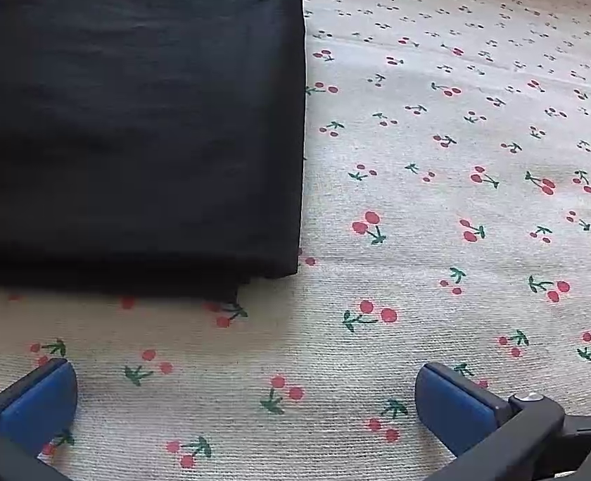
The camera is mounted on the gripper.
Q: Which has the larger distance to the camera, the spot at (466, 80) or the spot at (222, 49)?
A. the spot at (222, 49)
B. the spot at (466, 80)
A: B
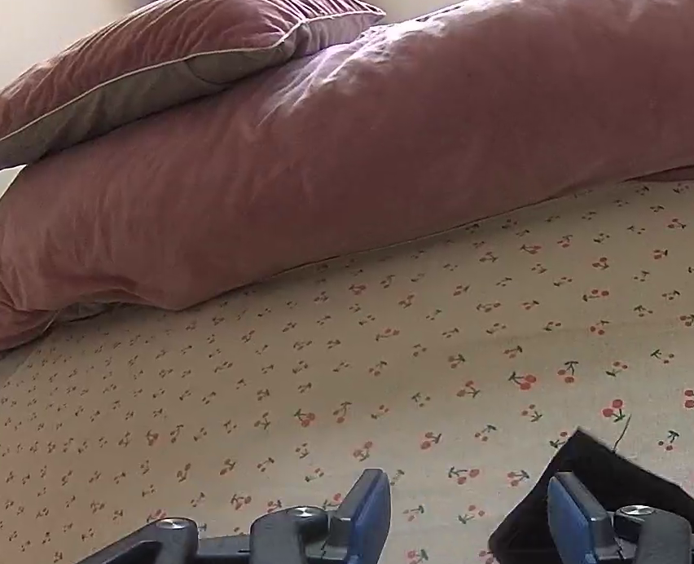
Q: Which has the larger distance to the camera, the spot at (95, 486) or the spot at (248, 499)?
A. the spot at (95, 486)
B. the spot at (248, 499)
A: A
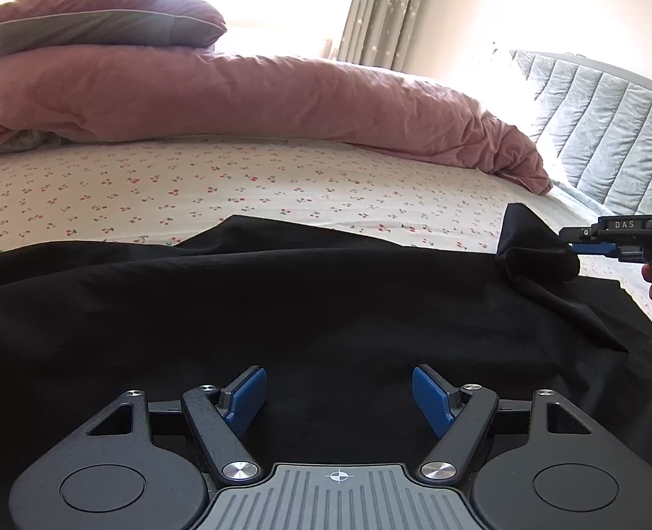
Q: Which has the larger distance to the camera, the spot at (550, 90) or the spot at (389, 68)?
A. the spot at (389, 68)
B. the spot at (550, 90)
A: A
